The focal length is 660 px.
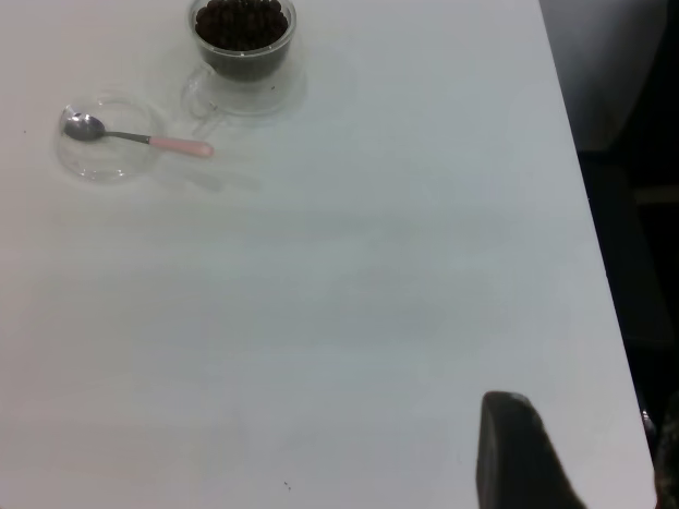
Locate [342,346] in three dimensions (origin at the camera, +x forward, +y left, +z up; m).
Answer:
(0.485, -0.002, -0.067)

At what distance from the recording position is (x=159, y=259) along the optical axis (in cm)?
50.9

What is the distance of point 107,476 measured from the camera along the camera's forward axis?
0.431 meters

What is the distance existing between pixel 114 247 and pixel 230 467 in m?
0.191

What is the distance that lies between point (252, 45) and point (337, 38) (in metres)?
0.122

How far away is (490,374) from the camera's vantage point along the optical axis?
0.483 meters

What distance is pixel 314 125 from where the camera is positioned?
22.89 inches

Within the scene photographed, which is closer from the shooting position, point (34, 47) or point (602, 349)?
point (602, 349)

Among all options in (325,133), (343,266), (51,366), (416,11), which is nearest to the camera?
(51,366)

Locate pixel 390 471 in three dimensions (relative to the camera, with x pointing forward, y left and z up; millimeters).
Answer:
(445, -34, -145)

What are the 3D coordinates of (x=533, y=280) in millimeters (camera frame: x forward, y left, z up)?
(522, -152, -21)

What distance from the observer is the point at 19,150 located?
0.546 m

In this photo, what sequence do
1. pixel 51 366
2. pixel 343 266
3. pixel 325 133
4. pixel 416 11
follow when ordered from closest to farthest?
pixel 51 366, pixel 343 266, pixel 325 133, pixel 416 11

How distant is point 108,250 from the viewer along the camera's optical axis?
0.510 metres

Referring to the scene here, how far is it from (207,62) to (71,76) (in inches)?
5.18

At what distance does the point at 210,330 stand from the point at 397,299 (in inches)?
5.57

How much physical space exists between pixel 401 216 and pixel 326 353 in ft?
0.442

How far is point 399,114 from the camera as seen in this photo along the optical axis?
0.594 metres

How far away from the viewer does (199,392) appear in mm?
462

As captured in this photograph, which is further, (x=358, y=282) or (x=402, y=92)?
(x=402, y=92)

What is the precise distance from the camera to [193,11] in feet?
1.808

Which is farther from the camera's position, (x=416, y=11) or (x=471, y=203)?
(x=416, y=11)

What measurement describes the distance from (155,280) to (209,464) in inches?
5.68
